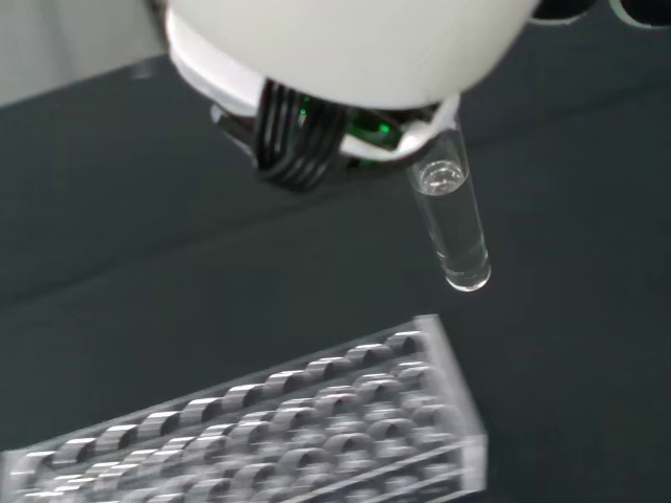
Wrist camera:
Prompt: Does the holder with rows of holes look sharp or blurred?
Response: Blurred

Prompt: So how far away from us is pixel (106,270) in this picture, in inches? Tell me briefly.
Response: About 21.5 in.

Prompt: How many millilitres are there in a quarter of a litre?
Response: 250 millilitres

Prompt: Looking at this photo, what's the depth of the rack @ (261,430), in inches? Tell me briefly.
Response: Approximately 16.7 in.

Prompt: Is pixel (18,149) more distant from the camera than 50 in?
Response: Nope.

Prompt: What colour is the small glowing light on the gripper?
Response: Green

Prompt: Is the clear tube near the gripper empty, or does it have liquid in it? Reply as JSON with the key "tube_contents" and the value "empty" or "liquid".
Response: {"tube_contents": "liquid"}

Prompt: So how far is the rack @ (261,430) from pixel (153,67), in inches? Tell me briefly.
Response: It comes to 19.5 in.

